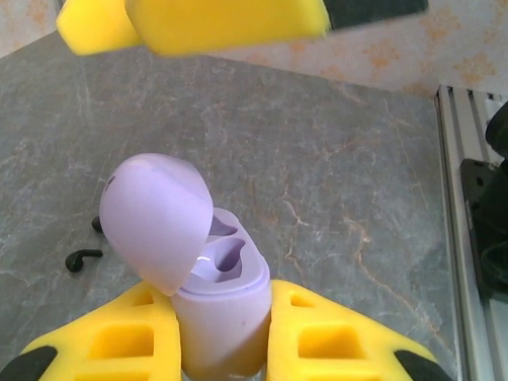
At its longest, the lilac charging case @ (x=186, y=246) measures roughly 0.047 m.
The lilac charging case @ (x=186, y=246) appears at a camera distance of 0.069 m.
